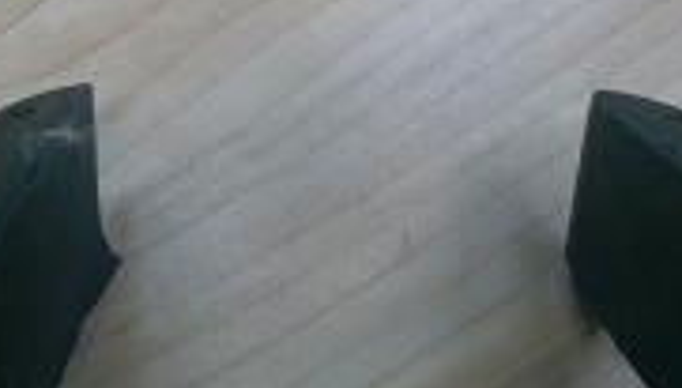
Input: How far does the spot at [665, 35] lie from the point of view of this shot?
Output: 5.1 inches.
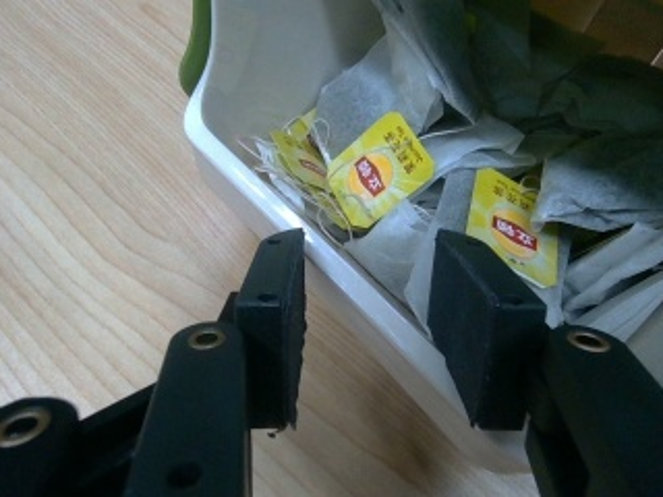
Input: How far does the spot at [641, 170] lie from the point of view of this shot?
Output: 4.7 inches.
